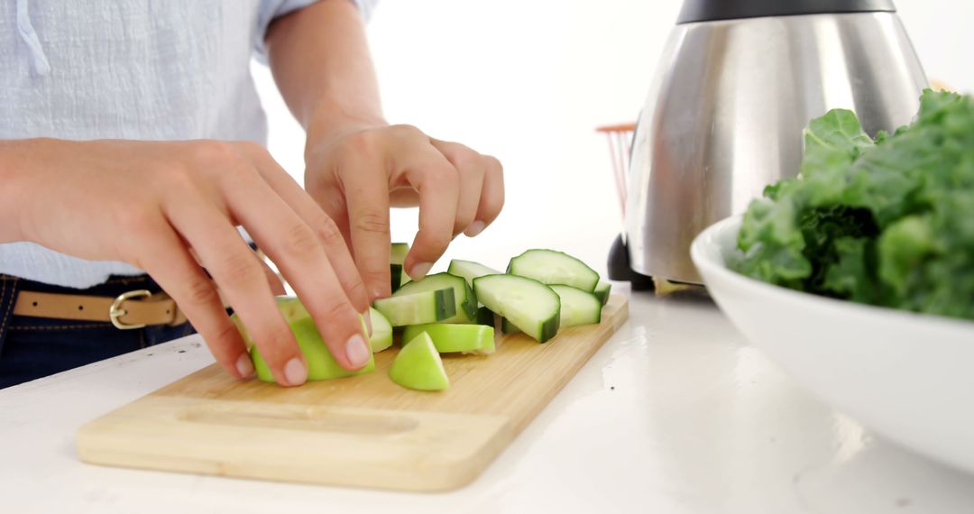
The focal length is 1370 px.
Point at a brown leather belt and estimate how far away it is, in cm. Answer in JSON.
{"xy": [104, 308], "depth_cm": 103.4}
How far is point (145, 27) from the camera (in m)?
1.045
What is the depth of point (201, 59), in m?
1.086
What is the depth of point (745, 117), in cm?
94.2
